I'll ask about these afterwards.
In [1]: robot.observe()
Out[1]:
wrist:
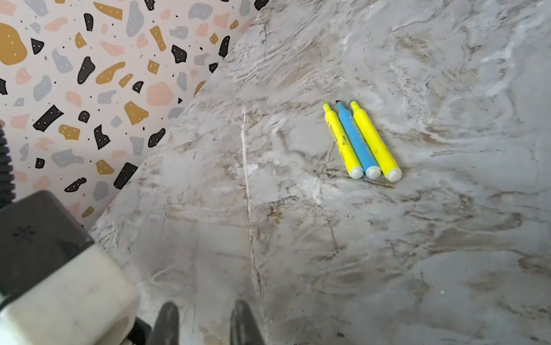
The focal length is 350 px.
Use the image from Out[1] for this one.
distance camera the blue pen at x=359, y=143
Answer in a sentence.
The camera is separated from the blue pen at x=359, y=143 by 42.7 centimeters.
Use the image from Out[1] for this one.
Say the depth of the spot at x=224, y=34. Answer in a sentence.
In camera coordinates, the spot at x=224, y=34 has a depth of 77.0 centimeters.
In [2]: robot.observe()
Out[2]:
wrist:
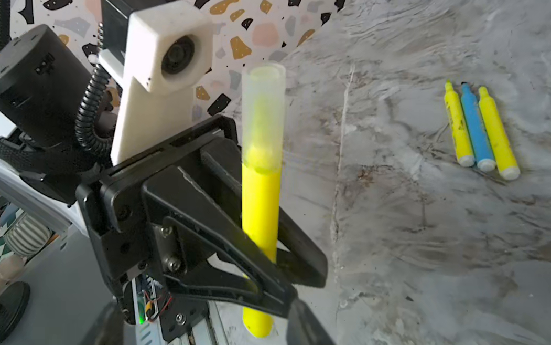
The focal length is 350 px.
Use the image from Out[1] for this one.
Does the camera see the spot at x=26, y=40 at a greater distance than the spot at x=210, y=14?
No.
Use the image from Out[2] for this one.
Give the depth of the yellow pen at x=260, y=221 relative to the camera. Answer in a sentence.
Seen from the camera, the yellow pen at x=260, y=221 lies at a depth of 14.8 centimeters.
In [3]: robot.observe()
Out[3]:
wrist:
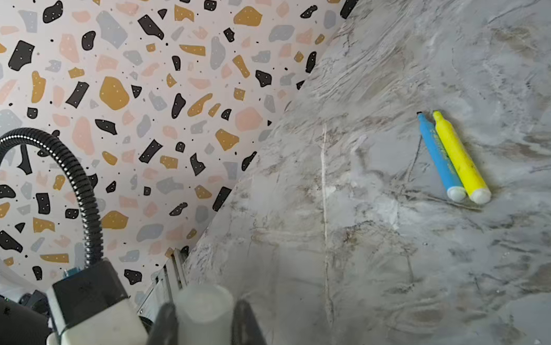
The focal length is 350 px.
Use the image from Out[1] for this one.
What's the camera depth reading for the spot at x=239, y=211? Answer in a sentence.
In camera coordinates, the spot at x=239, y=211 has a depth of 47.6 centimeters.
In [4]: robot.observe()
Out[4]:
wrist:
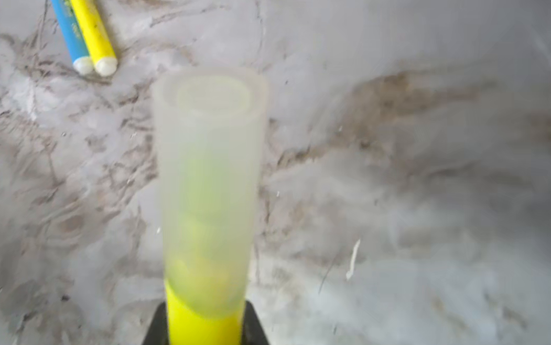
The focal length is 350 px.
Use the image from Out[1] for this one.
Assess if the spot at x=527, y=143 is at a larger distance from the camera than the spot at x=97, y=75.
No.
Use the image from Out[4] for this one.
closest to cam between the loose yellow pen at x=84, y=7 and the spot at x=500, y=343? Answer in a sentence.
Between the loose yellow pen at x=84, y=7 and the spot at x=500, y=343, the lens is nearest to the spot at x=500, y=343.
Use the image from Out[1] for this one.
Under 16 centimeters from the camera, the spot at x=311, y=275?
No.
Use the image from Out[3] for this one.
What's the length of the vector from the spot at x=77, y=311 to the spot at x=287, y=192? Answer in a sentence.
In the real scene, the spot at x=77, y=311 and the spot at x=287, y=192 are separated by 45.2 centimeters, point to point.
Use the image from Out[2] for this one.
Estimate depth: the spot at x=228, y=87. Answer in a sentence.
The distance between the camera and the spot at x=228, y=87 comes out to 77.1 centimeters.
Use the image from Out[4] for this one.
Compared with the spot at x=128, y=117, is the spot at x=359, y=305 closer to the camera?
Yes.
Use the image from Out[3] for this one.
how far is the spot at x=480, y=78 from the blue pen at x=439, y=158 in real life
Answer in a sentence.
As the crow flies, the blue pen at x=439, y=158 to the spot at x=480, y=78 is 10.5 centimeters.
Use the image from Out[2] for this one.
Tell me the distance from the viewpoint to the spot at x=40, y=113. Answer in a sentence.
Along the camera's viewing axis, the spot at x=40, y=113 is 18.5 centimeters out.
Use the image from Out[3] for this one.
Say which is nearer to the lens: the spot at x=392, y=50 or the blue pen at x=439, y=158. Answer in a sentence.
Out of the spot at x=392, y=50 and the blue pen at x=439, y=158, closest to the camera is the blue pen at x=439, y=158.
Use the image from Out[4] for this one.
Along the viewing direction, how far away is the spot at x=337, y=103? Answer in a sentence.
The depth of the spot at x=337, y=103 is 18.6 centimeters.
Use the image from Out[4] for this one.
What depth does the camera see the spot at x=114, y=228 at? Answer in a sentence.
The range from the camera to the spot at x=114, y=228 is 22.3 centimeters.
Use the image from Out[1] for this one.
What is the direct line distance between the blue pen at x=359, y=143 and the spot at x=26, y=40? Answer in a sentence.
The actual distance between the blue pen at x=359, y=143 and the spot at x=26, y=40 is close to 55.6 centimeters.
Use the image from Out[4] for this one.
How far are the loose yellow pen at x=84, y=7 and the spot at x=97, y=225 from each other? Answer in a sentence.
The distance from the loose yellow pen at x=84, y=7 to the spot at x=97, y=225 is 14.1 centimeters.
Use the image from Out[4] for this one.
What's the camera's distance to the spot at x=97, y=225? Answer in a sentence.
Judging by eye, the spot at x=97, y=225 is 22.7 centimeters from the camera.
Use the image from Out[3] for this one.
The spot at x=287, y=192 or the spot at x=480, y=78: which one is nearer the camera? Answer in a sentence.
Of the spot at x=287, y=192 and the spot at x=480, y=78, the lower depth value goes to the spot at x=480, y=78.
